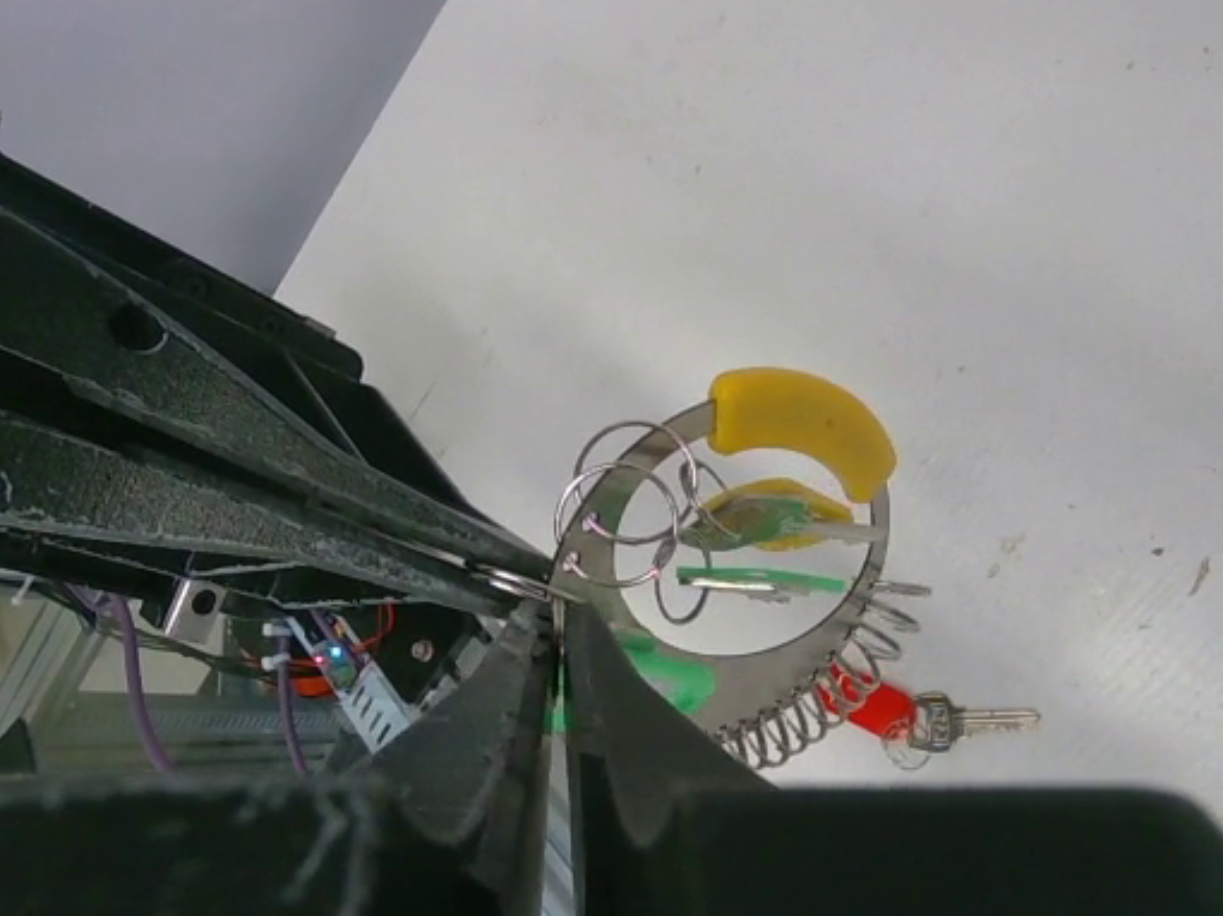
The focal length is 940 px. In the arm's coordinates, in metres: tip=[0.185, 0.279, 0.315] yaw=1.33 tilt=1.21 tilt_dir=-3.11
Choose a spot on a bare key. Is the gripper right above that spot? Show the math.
Bare key: at (943, 720)
Spot straight below the gripper: (982, 693)
Offset right in the image ≈ -0.016 m
Offset up in the image ≈ -0.011 m
Image right, in the arm's axes = (cos(yaw), sin(yaw)) = (cos(1.33), sin(1.33)) = (0.238, 0.971)
Image up, in the arm's axes = (-sin(yaw), cos(yaw)) = (-0.971, 0.238)
Move = offset right * image right + offset up * image up = -0.016 * (0.238, 0.971) + (-0.011) * (-0.971, 0.238) = (0.007, -0.018) m
New position = tip + move = (0.185, 0.279) + (0.007, -0.018) = (0.192, 0.261) m
Length of the move = sqrt(0.007^2 + (-0.018)^2) = 0.019 m
Lined up (within 0.02 m)? 0.019 < 0.02, so yes
